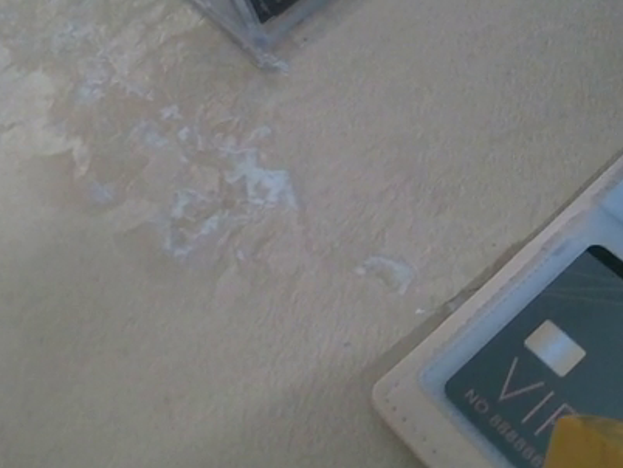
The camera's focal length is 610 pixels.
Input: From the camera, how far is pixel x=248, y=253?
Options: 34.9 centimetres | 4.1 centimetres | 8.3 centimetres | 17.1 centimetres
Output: 17.1 centimetres
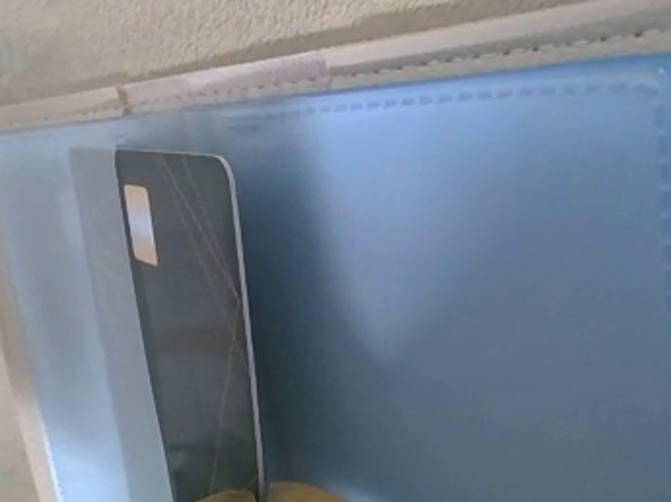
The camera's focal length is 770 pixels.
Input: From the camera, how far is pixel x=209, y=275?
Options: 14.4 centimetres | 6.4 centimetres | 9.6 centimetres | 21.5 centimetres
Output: 9.6 centimetres
